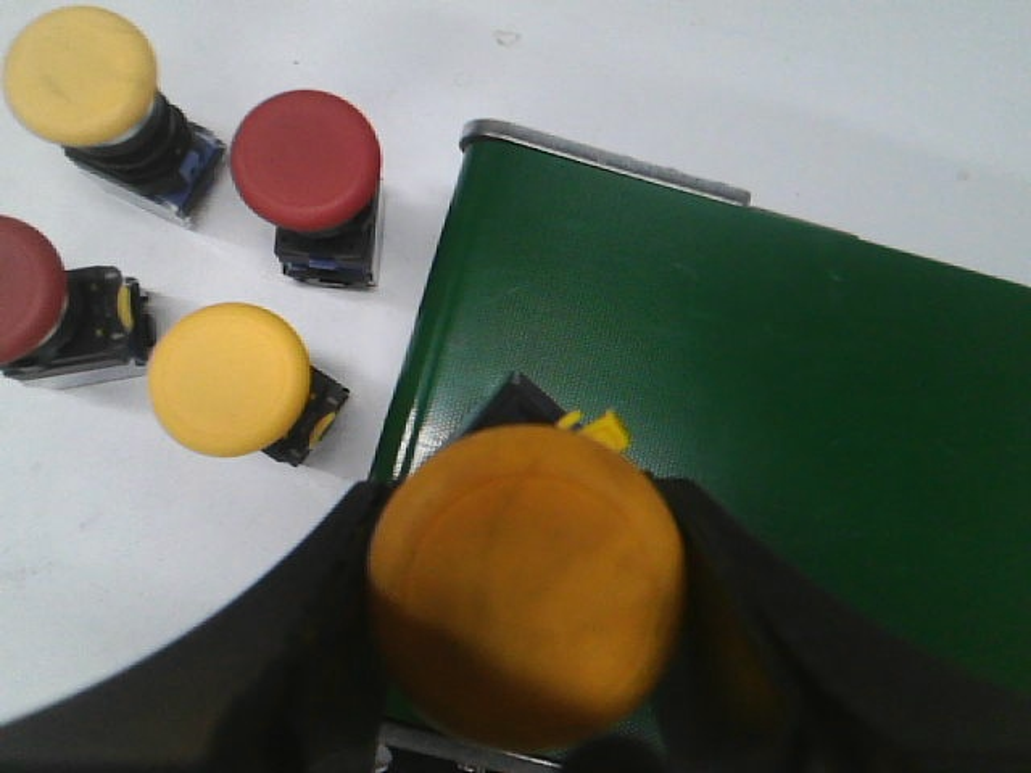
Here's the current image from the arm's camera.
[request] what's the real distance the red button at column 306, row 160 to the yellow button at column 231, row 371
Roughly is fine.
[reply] about 6 cm
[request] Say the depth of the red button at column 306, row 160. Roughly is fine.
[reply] about 20 cm
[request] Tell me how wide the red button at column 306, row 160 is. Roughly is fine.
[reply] about 4 cm
